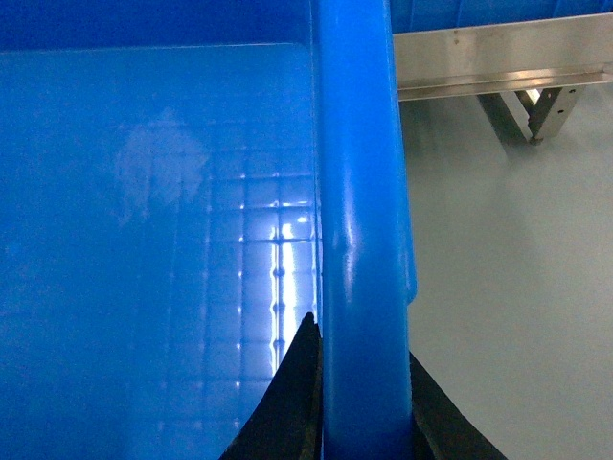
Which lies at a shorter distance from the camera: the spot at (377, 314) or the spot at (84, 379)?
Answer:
spot at (377, 314)
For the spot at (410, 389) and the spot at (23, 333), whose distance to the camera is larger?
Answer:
spot at (23, 333)
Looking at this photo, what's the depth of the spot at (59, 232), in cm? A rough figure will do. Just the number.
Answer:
24
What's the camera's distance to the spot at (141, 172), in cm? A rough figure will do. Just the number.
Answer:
25
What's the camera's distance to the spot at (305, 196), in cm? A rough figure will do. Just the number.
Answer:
25
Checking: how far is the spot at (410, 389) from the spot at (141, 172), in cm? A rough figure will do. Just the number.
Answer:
24
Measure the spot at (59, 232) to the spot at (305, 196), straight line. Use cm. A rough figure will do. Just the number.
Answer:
16
